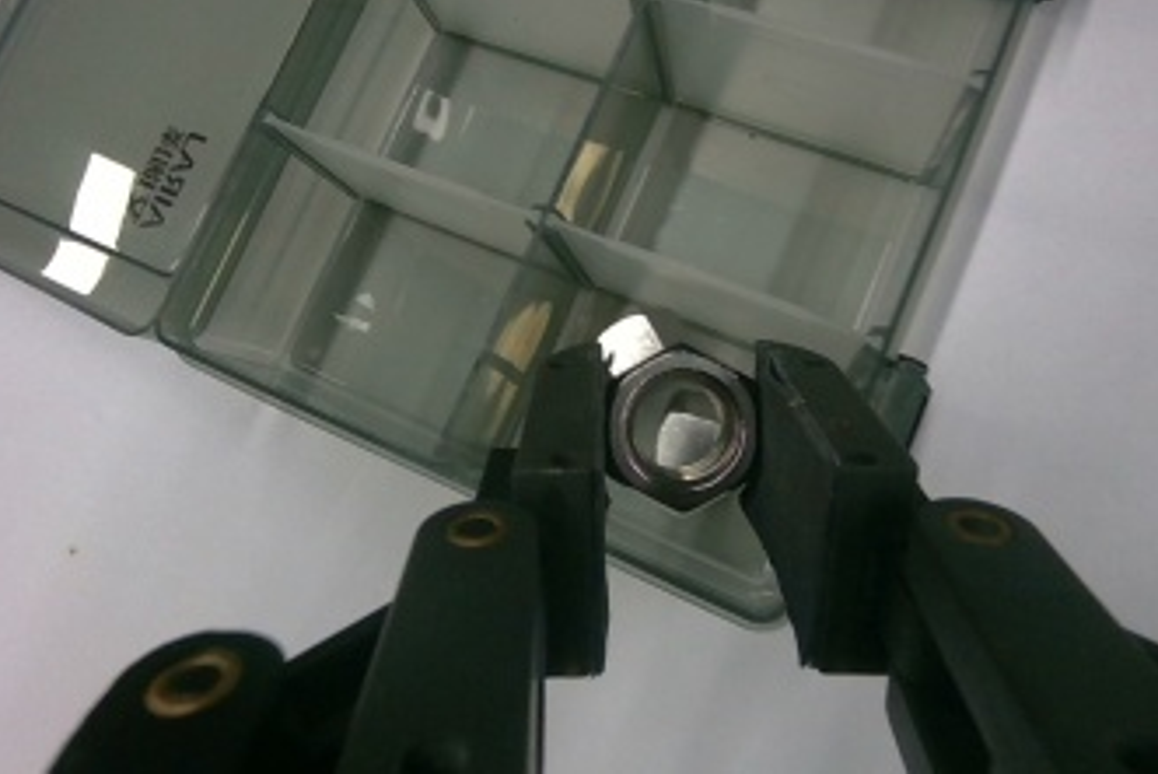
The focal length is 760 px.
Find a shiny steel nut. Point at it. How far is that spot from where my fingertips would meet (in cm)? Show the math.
Where the fingertips would meet: at (688, 397), depth ~ 11.2 cm
Shiny steel nut: at (683, 422), depth ~ 9.4 cm
Ahead = object depth - fingertip depth = 9.4 - 11.2 = -1.8 cm
Right of the fingertips ~ -0.2 cm
Down from the fingertips ~ 0.2 cm
Straight-line distance = sqrt(ahead**2 + right**2 + down**2) = sqrt((-1.8)**2 + (-0.2)**2 + 0.2**2) = 1.8 cm
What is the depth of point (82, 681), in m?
0.182
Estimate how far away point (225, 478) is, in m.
0.185
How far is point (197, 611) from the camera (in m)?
0.180
